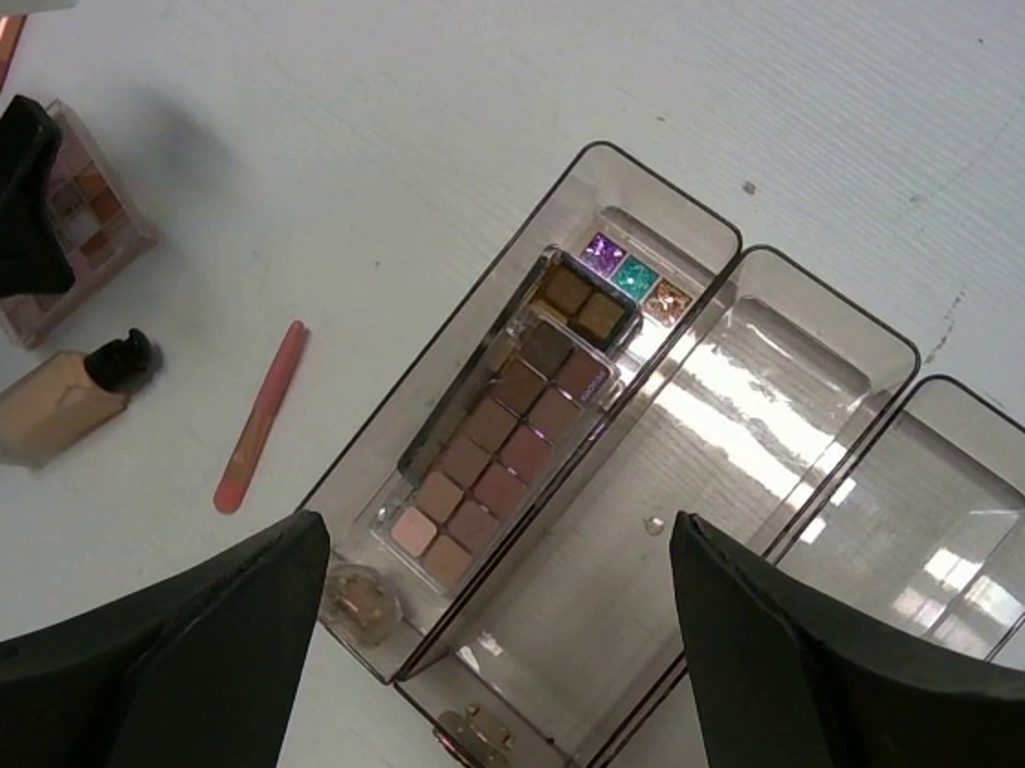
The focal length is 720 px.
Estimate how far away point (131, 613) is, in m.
0.091
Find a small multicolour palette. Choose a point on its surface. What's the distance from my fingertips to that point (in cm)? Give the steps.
Where the fingertips would meet: at (498, 530), depth ≈ 14.9 cm
Small multicolour palette: at (534, 411), depth ≈ 31.9 cm
Forward = object depth - fingertip depth = 31.9 - 14.9 = 17.0 cm
Right of the fingertips ≈ 0.9 cm
Down from the fingertips ≈ -3.4 cm
Straight-line distance = √(forward² + right² + down²) = √(17.0² + 0.9² + (-3.4)²) = 17.4 cm
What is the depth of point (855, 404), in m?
0.321
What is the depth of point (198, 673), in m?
0.093
